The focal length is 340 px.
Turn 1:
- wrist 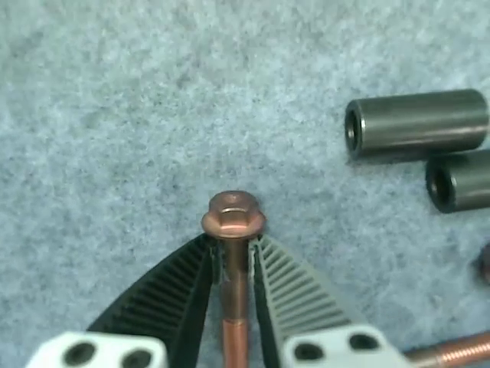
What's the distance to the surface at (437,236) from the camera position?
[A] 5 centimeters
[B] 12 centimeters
B
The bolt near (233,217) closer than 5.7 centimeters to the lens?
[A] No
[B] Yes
A
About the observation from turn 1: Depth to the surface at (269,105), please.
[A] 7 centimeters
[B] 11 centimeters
B
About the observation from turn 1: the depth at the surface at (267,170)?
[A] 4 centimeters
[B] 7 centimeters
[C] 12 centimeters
C
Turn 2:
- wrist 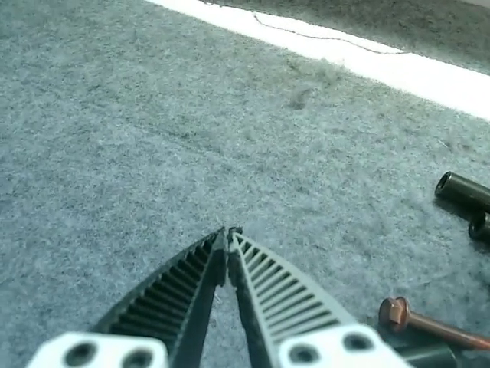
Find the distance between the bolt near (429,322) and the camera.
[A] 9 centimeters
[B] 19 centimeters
B
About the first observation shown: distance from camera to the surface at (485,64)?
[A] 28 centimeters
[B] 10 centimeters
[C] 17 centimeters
B
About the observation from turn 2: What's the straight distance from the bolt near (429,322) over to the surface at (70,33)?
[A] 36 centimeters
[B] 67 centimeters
A
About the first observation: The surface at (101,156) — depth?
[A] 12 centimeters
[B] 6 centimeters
A
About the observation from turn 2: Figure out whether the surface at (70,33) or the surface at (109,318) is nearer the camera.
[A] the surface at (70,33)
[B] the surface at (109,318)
B
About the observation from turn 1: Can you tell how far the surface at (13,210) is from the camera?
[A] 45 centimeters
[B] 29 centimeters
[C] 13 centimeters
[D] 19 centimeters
C
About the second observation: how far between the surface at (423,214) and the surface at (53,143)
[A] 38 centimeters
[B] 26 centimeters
B
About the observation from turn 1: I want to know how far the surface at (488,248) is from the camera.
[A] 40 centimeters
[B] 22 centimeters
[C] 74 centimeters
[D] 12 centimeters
D
